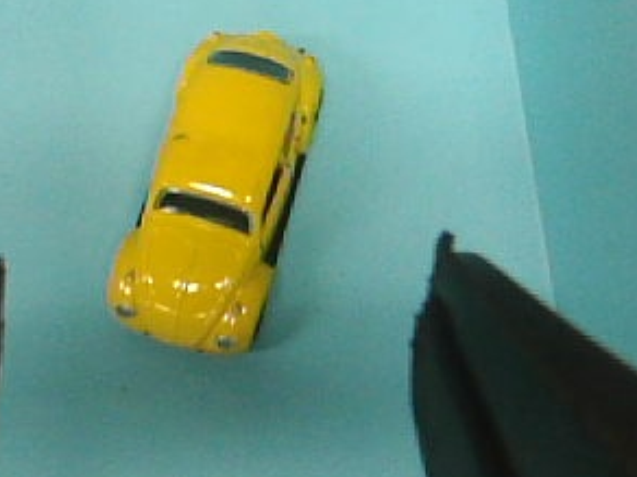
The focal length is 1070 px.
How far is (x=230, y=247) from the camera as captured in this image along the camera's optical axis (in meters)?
0.314

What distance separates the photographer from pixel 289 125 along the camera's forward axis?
0.323 meters

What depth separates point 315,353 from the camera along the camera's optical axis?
1.122ft

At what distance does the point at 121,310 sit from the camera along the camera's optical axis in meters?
0.318

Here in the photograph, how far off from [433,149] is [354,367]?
0.076 m

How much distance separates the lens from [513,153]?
36.0 centimetres

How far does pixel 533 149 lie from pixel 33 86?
0.168m

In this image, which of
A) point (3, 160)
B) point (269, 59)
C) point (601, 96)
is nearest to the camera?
point (601, 96)

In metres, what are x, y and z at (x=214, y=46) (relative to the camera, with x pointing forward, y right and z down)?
(0.328, -0.032, -0.059)

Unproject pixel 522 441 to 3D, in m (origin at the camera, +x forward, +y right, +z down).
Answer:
(0.098, 0.017, 0.017)

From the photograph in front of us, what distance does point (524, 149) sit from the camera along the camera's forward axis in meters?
0.361

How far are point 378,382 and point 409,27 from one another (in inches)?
4.71

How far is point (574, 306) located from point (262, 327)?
0.093 meters

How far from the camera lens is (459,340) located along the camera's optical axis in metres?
0.112

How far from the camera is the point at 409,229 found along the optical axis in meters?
0.353

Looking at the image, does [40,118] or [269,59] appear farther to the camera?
[40,118]

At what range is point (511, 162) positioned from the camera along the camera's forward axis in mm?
359

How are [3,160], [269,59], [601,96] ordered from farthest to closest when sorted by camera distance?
[3,160]
[269,59]
[601,96]

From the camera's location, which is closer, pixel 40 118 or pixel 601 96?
pixel 601 96

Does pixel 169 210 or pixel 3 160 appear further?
pixel 3 160

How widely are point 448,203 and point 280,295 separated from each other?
0.204 feet

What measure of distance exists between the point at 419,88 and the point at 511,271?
66 millimetres

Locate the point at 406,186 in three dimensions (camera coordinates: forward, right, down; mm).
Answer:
(356, 29, -17)
